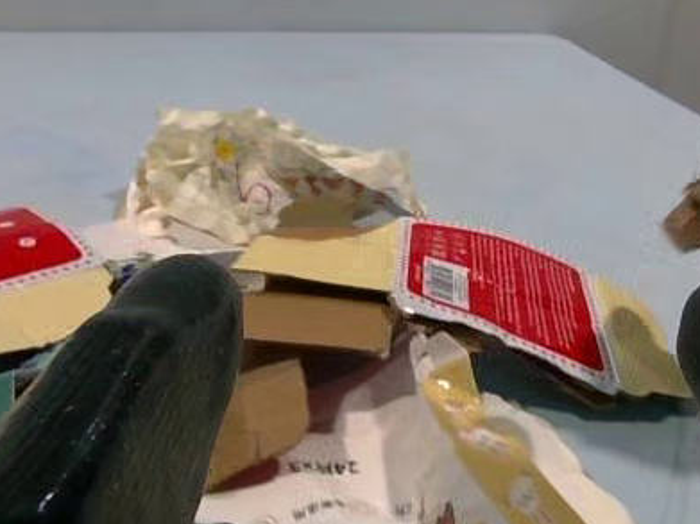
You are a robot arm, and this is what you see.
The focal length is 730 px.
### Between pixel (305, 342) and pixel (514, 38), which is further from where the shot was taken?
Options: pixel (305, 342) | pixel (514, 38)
pixel (514, 38)

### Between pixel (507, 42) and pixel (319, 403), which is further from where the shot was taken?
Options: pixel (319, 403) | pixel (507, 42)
pixel (507, 42)

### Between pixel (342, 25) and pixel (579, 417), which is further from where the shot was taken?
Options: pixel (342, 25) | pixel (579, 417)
pixel (342, 25)

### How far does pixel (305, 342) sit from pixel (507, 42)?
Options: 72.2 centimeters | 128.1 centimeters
72.2 centimeters

